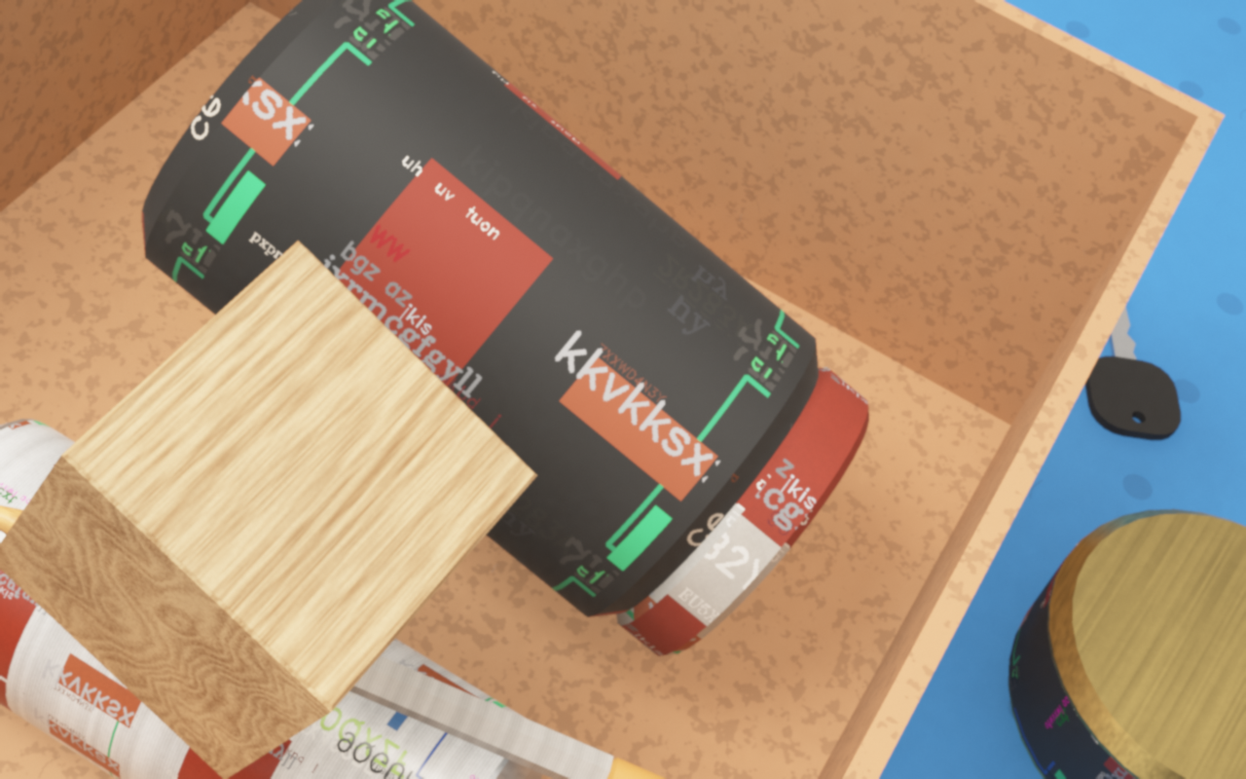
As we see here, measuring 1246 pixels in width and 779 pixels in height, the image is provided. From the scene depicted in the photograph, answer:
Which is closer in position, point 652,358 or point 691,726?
point 652,358

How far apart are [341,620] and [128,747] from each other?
3.26 inches

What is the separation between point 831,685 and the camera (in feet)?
1.49

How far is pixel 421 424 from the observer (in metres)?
0.33

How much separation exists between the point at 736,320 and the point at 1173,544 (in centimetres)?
13.3

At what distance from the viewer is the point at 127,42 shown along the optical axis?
0.50 metres

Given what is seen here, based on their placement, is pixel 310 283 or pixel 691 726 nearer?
pixel 310 283

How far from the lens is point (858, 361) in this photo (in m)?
0.52

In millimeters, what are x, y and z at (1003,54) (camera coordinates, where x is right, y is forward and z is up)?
(88, 440, 78)

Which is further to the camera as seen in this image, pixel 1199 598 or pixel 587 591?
pixel 1199 598

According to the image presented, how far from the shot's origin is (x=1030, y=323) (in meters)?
0.49

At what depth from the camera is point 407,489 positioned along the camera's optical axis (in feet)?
1.07

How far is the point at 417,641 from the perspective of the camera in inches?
17.26

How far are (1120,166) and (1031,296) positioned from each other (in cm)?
5.0

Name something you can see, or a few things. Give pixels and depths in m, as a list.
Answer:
- jar (522,307): 0.388 m
- block (262,514): 0.313 m

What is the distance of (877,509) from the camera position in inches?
19.25

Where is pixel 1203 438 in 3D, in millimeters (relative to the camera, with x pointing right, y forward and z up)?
(162, 532, -14)

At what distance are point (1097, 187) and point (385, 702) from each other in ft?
0.69
